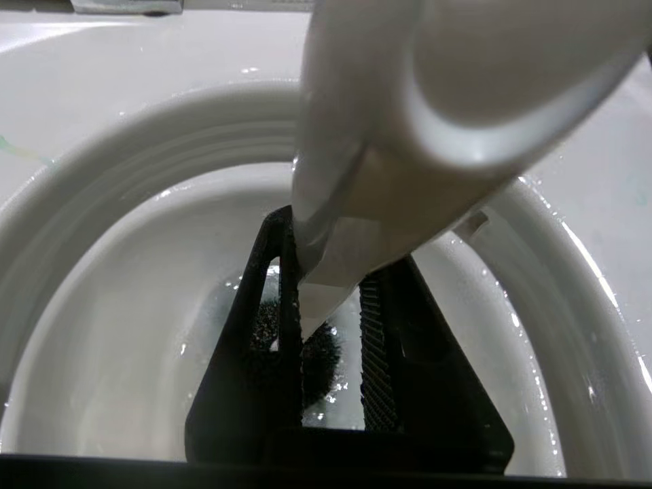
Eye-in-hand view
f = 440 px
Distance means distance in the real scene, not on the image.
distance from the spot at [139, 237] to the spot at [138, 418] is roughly twelve centimetres
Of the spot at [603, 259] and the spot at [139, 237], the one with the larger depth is the spot at [139, 237].
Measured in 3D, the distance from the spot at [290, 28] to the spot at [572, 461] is twenty-six centimetres.
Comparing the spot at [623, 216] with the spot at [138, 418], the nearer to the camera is the spot at [623, 216].
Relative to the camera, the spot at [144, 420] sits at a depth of twenty-seven centimetres.
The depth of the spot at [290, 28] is twenty-three centimetres.
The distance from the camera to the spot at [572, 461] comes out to twenty-two centimetres.
